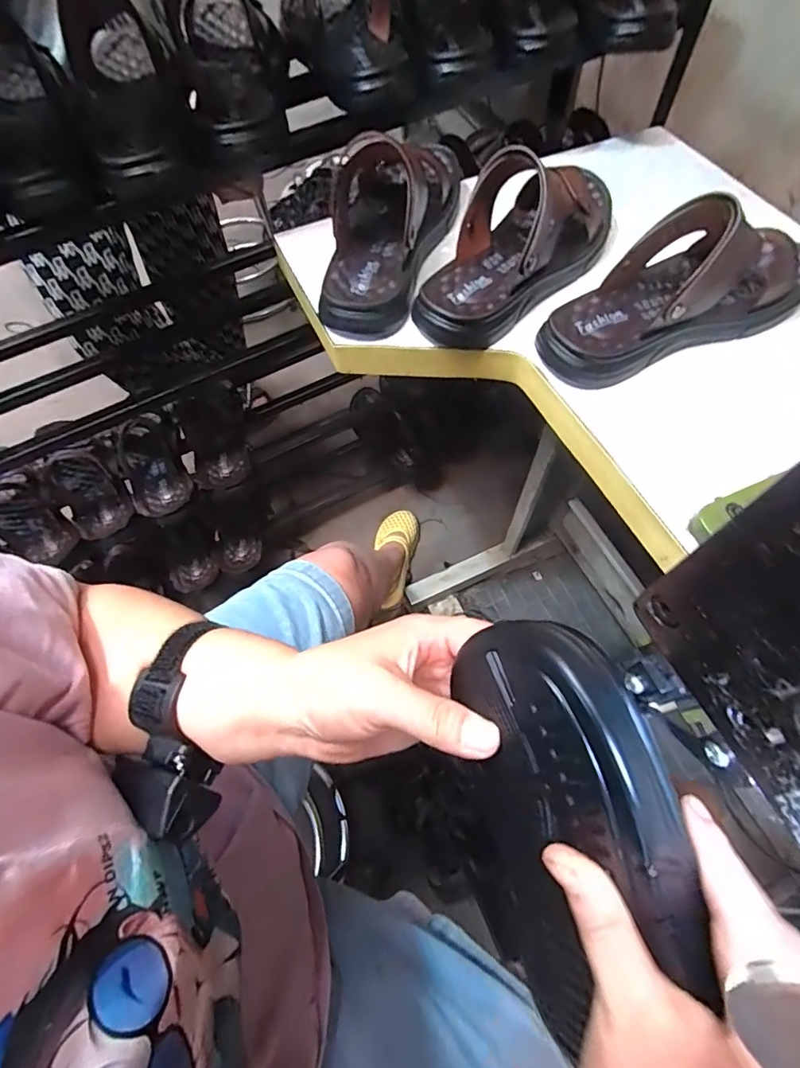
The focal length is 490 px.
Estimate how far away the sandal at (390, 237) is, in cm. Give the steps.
Edges: (404, 141), (371, 340)
True size ≈ 20.3 cm
Apparent size = √((404 − 371)² + (340 − 141)²) = 202 px
Depth = focal length × true size ÷ apparent size = 490 × 20.3 ÷ 202 = 49.2 cm
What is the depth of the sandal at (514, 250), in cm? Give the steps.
Edges: (565, 166), (469, 350)
True size ≈ 19.7 cm
Apparent size = √((565 − 469)² + (350 − 166)²) = 208 px
Depth = focal length × true size ÷ apparent size = 490 × 19.7 ÷ 208 = 46.4 cm
